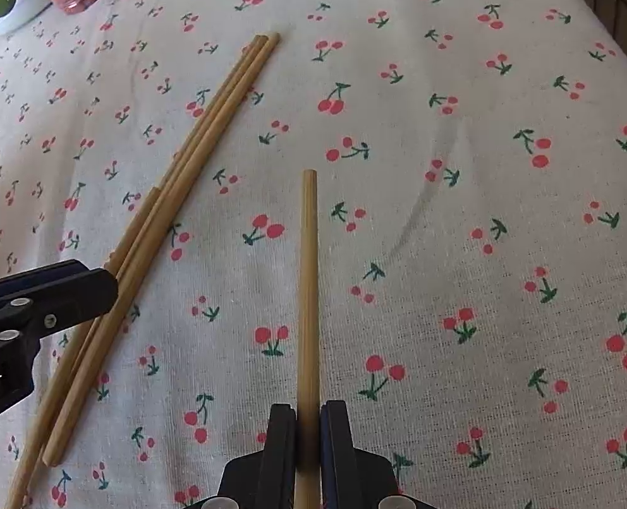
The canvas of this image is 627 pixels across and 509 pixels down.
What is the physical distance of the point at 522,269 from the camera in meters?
0.145

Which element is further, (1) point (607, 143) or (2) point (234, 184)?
(2) point (234, 184)

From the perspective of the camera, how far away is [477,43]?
0.609 feet

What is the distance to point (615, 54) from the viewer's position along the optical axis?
160 mm

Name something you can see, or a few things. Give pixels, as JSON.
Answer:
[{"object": "single wooden chopstick", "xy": [308, 276]}]

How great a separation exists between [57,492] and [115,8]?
0.333 m

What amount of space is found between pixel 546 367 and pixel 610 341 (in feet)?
0.077

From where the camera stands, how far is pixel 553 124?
15.9cm

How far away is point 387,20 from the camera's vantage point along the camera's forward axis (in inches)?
8.20

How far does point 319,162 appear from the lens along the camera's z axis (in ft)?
0.621

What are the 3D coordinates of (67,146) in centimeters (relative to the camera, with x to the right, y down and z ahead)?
(-15.3, -7.1, 25.9)

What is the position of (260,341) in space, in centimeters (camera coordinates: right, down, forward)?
(-2.0, 3.2, 16.9)

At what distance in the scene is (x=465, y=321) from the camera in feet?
0.478

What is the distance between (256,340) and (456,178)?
0.095 m

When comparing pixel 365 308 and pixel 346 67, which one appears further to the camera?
pixel 346 67

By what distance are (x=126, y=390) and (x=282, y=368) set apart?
0.073m

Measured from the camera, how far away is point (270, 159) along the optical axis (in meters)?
0.199

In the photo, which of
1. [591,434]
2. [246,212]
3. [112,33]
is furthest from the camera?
[112,33]
